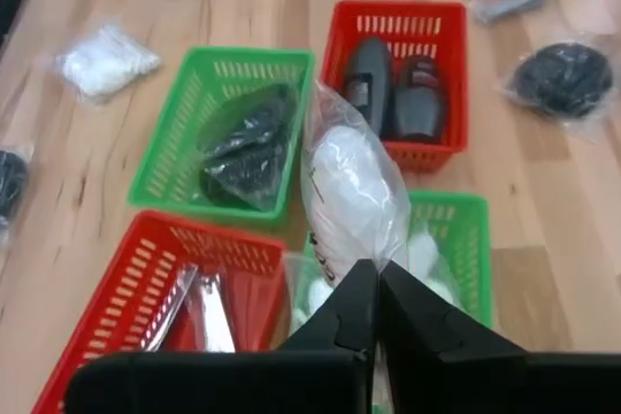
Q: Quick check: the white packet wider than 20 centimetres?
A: No
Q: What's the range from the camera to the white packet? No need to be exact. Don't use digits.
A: Thirty-eight centimetres
